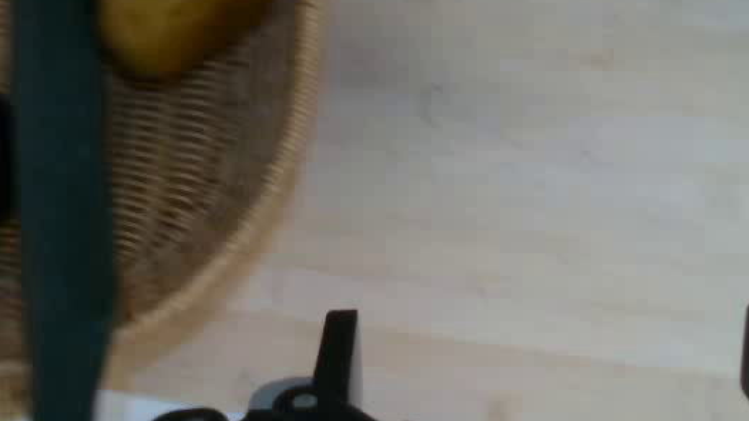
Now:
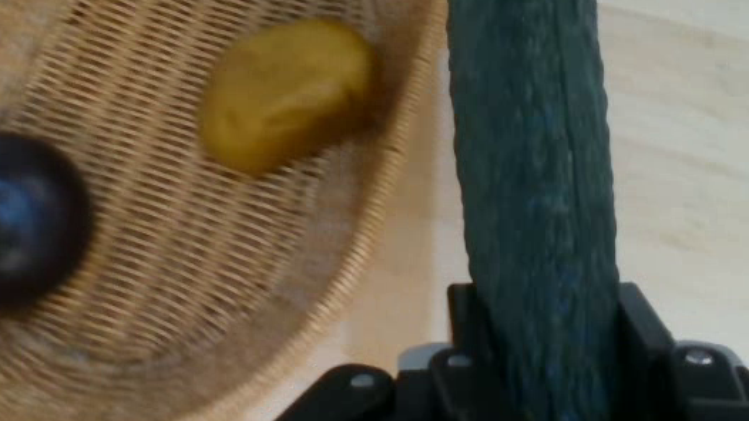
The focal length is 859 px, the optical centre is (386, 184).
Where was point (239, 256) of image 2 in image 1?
[184, 156]
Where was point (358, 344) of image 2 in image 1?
[316, 212]
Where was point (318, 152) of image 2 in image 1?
[236, 41]
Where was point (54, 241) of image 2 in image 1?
out of view
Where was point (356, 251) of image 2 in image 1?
[296, 109]
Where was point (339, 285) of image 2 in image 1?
[287, 144]
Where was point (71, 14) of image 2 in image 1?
out of view
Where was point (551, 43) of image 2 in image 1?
out of view
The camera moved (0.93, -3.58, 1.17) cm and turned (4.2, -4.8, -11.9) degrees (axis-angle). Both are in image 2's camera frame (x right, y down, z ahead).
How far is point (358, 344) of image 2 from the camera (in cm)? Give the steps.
Same point in image 1: (316, 212)
Lens distortion: small
With the camera's turn undone = (316, 212) rotated by (-4.2, 4.8, 11.9) degrees = (377, 267)
Shift in y = 267 − 344 = -77 px
Pixels from centre = 267 − 184 = 83 px
Depth = (focal length × move down − pixels from centre × move ahead) ÷ shift = (859 × (-3.58) − 83 × 1.17) ÷ (-77) = (-3075.22 − 97.11) ÷ (-77) = -3172.33 ÷ (-77) = 41.2 cm
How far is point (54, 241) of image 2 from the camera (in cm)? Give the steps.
Same point in image 1: out of view, so can't triangulate
Estimated depth ≈ 38.0 cm
